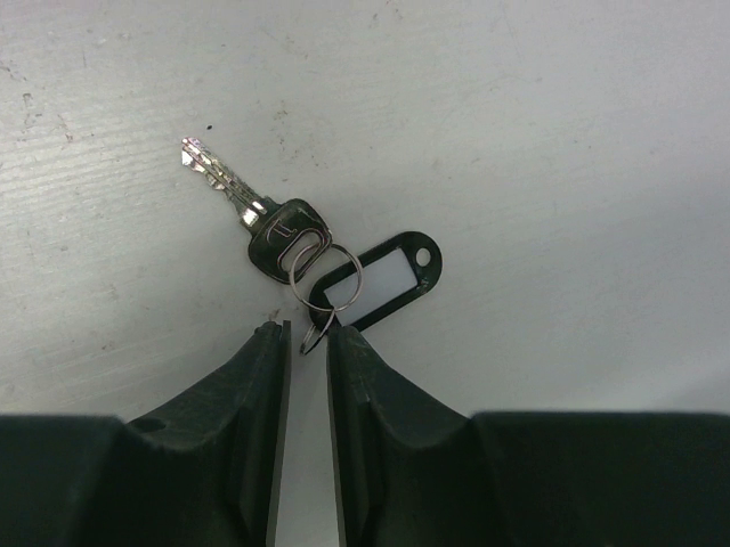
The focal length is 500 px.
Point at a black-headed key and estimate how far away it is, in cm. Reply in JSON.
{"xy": [280, 225], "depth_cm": 15.1}
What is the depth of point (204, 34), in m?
0.142
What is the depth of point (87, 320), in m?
0.142
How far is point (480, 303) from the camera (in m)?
0.175
